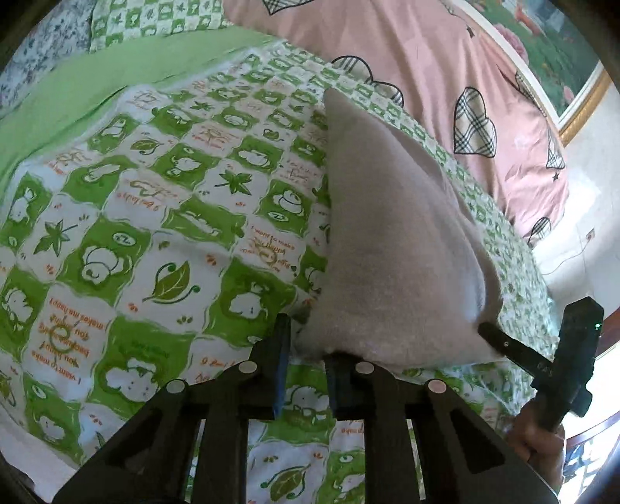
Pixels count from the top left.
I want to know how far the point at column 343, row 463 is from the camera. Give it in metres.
~0.095m
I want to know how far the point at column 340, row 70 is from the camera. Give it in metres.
~0.413m
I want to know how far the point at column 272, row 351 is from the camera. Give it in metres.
~0.086m
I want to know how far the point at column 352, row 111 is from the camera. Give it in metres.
~0.203m
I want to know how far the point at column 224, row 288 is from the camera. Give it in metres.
~0.116m
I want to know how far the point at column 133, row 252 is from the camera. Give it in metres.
~0.098m
